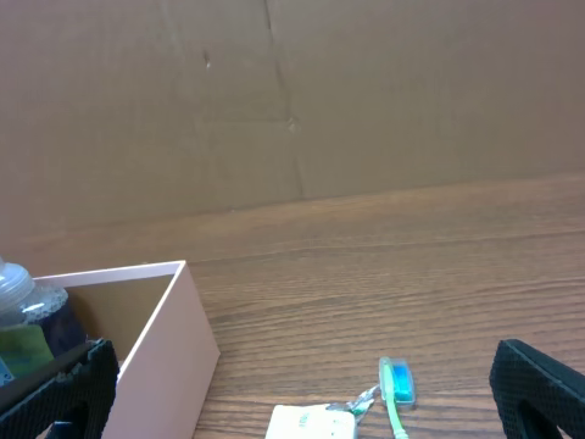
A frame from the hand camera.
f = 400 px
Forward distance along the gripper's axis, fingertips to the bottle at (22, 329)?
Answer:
16 centimeters
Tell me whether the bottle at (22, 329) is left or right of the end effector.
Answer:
left
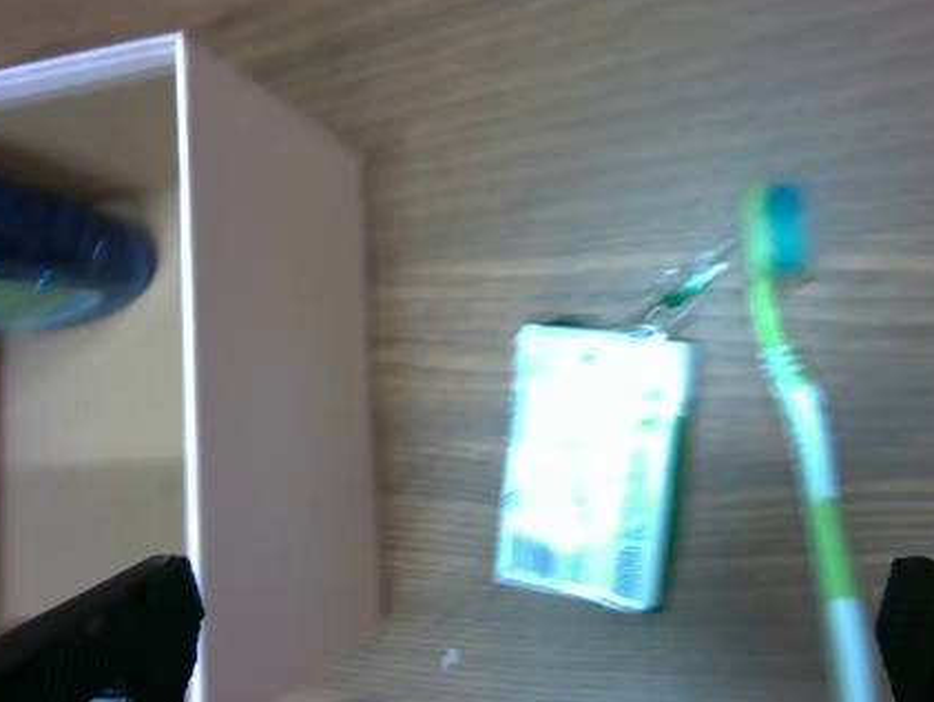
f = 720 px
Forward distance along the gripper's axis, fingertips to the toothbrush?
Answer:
16 centimeters
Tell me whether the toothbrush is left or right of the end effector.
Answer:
right
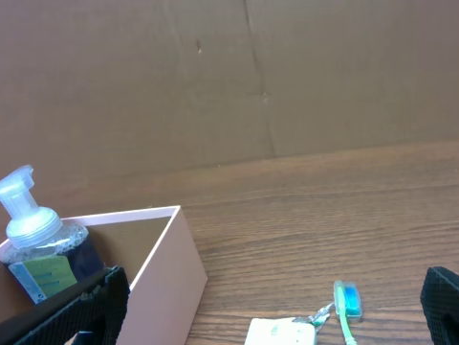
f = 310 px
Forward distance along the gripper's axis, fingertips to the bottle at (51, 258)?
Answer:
16 centimeters
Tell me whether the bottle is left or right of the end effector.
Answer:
left
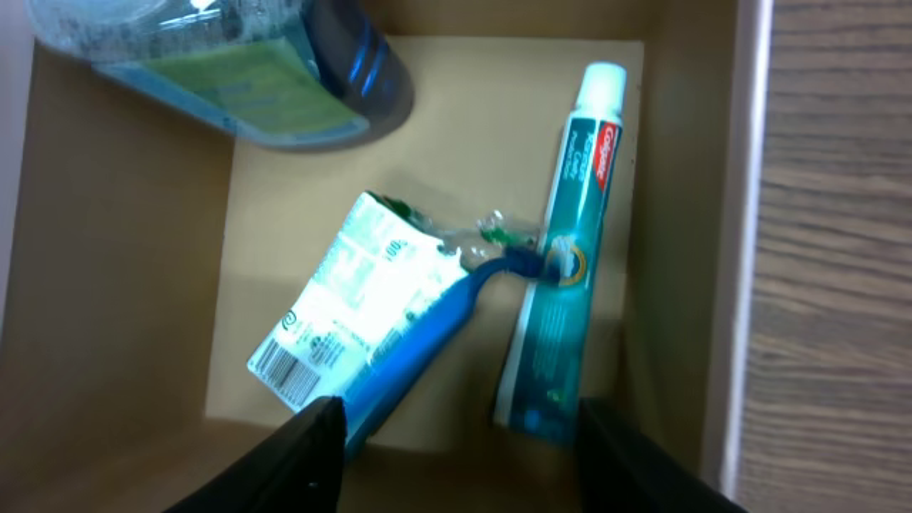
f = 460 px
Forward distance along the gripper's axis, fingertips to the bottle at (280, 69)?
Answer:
7 centimeters
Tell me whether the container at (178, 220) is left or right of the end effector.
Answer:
left
